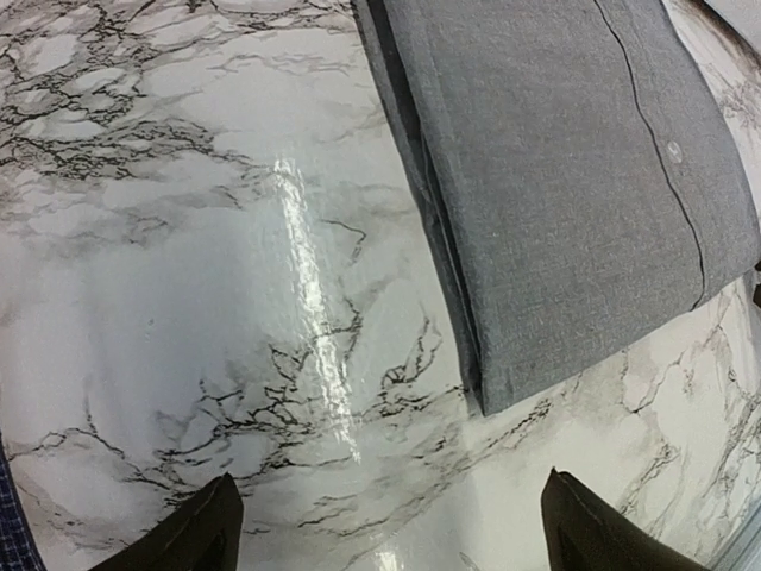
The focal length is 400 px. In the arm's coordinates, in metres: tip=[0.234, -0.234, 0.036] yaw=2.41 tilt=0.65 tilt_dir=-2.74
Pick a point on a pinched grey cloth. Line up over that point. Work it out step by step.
Pinched grey cloth: at (577, 177)
Where the gripper would land: (364, 471)
Gap right in the picture ≈ 0.081 m
Gap up in the picture ≈ 0.103 m
Picture right, in the arm's axes = (cos(yaw), sin(yaw)) = (cos(2.41), sin(2.41)) = (-0.744, 0.668)
Picture up, in the arm's axes = (-sin(yaw), cos(yaw)) = (-0.668, -0.744)
Move = gap right × picture right + gap up × picture up = 0.081 × (-0.744, 0.668) + 0.103 × (-0.668, -0.744) = (-0.129, -0.023) m
Goal = tip + move = (0.234, -0.234) + (-0.129, -0.023) = (0.105, -0.257) m
Distance to move = √((-0.129)² + (-0.023)²) = 0.131 m
Lined up already (within 0.02 m)? 0.131 ≥ 0.02, so no
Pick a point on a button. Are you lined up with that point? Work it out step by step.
Button: at (674, 151)
Where the gripper would land: (364, 471)
Gap right in the picture ≈ 0.154 m
Gap up in the picture ≈ 0.132 m
Picture right, in the arm's axes = (cos(yaw), sin(yaw)) = (cos(2.41), sin(2.41)) = (-0.744, 0.668)
Picture up, in the arm's axes = (-sin(yaw), cos(yaw)) = (-0.668, -0.744)
Move = gap right × picture right + gap up × picture up = 0.154 × (-0.744, 0.668) + 0.132 × (-0.668, -0.744) = (-0.203, 0.005) m
Goal = tip + move = (0.234, -0.234) + (-0.203, 0.005) = (0.031, -0.229) m
Distance to move = √((-0.203)² + 0.005²) = 0.203 m
Lined up (within 0.02 m)? 0.203 ≥ 0.02, so no
